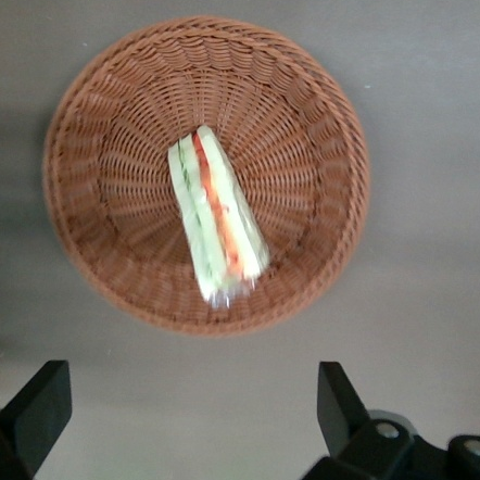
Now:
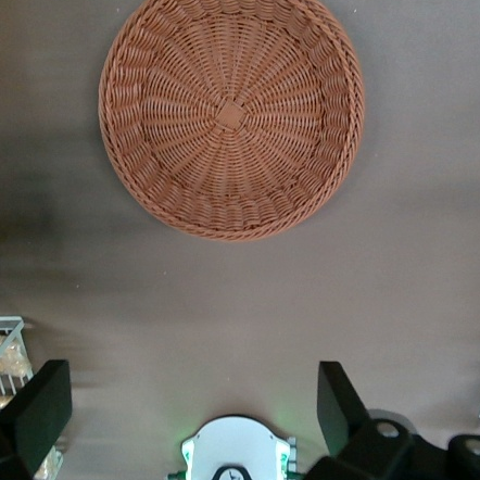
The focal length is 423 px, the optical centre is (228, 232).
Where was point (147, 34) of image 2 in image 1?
[115, 80]
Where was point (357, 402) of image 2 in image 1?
on the gripper
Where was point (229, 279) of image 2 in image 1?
[185, 367]
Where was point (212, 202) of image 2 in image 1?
[173, 283]
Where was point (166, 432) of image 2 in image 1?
out of view
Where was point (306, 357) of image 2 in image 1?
[265, 461]
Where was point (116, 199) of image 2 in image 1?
[59, 262]
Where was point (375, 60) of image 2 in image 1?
[383, 145]
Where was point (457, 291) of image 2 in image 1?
[444, 407]
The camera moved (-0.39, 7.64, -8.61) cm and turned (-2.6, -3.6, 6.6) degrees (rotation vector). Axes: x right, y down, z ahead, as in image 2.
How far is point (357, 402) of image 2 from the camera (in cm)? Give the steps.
Match in image 1: it moves with the camera, so can't triangulate
Depth by eye ≈ 11.9 cm
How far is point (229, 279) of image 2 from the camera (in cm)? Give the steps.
Match in image 1: (185, 367)
Lens distortion: small
With the camera's turn undone = (185, 367) rotated by (2.6, 3.6, -6.6) degrees = (226, 348)
Shift in y = 348 - 279 = 69 px
Pixels from centre = 348 - 232 = 116 px
Depth = (focal length × move down - pixels from centre × move ahead) / shift = (423 × 7.64 - 116 × (-8.61)) / 69 = (3231.72 - (-998.76)) / 69 = 4230.48 / 69 = 61.3 cm
